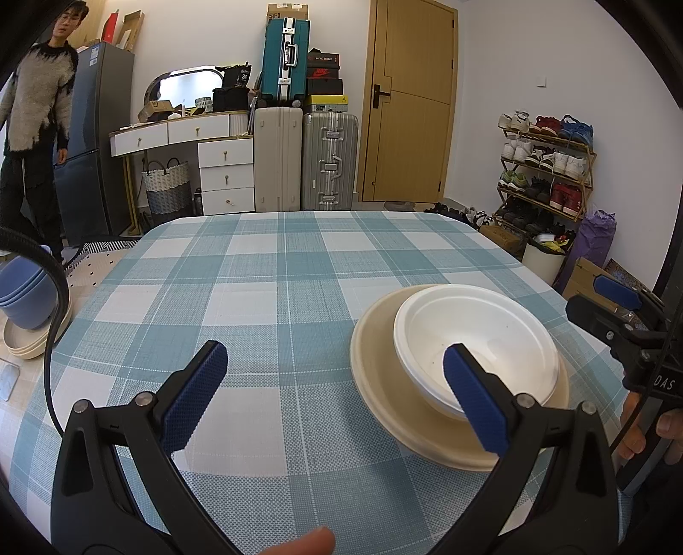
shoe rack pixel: (x=547, y=167)
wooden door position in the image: (x=410, y=103)
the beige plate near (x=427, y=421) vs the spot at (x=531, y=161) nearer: beige plate near (x=427, y=421)
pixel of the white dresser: (x=222, y=153)
